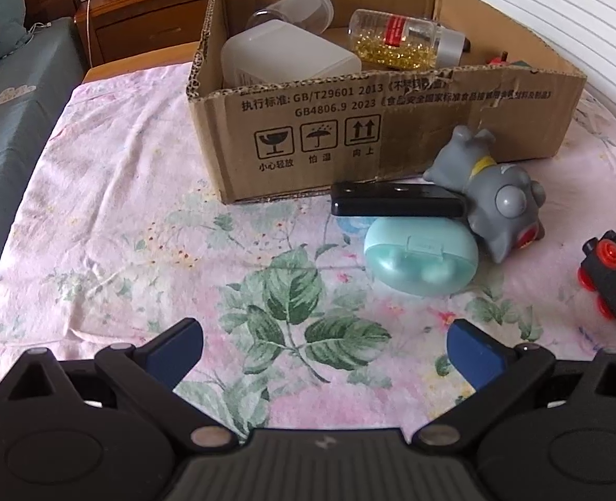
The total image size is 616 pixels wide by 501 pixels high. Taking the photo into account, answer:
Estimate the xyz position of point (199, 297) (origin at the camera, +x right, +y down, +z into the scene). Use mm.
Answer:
(-56, 25, 195)

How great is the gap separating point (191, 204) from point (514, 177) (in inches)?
7.51

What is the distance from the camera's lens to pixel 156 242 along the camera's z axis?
21.6cm

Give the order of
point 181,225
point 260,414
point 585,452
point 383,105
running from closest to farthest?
1. point 585,452
2. point 260,414
3. point 383,105
4. point 181,225

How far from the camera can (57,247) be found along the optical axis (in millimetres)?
217

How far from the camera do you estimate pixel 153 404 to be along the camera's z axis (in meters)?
0.072

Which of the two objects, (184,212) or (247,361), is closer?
(247,361)

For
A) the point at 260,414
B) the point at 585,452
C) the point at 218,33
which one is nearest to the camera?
the point at 585,452

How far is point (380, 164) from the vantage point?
8.83 inches

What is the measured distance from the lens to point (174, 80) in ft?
1.093

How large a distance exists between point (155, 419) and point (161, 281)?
144 millimetres

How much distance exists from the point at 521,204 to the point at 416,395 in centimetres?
10.7

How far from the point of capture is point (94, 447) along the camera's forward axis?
0.176 feet

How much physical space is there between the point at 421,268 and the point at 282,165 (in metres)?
0.094

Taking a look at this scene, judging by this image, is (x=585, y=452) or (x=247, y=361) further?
(x=247, y=361)

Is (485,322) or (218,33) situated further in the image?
(218,33)

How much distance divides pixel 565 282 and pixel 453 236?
0.080 meters

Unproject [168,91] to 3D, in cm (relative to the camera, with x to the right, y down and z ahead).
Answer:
(-13.1, -14.6, 32.3)

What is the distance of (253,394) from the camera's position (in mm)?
165

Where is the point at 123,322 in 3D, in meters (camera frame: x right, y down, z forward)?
(-0.098, 0.039, 0.187)

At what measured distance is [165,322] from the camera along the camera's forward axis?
0.187m

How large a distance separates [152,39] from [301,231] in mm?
1006

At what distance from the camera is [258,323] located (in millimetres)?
186
